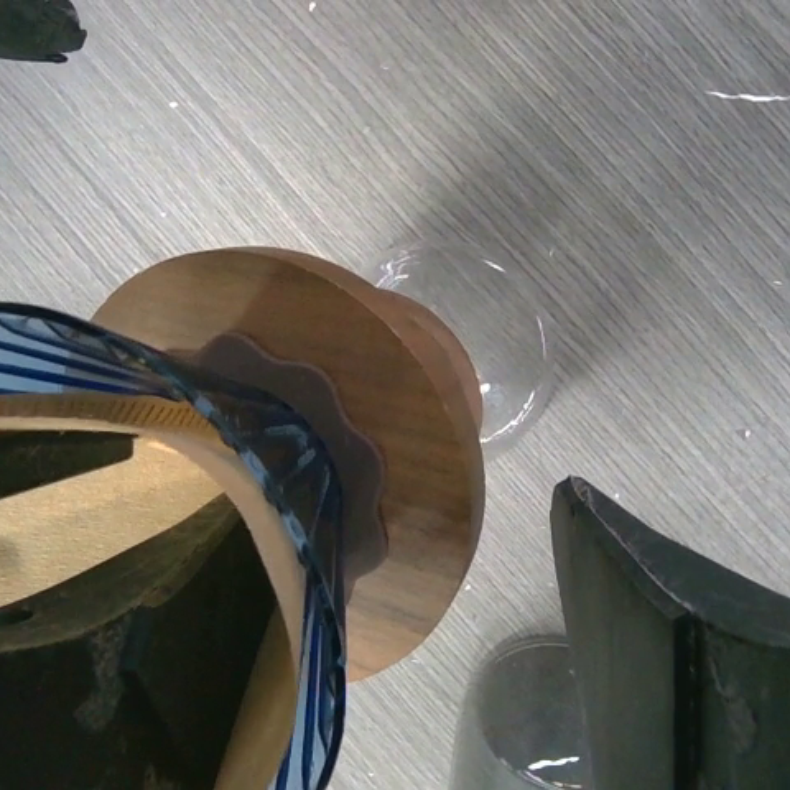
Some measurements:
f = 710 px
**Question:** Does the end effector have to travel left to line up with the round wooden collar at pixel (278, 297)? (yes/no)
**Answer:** Yes.

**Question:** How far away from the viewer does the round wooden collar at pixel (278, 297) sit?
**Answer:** 0.14 m.

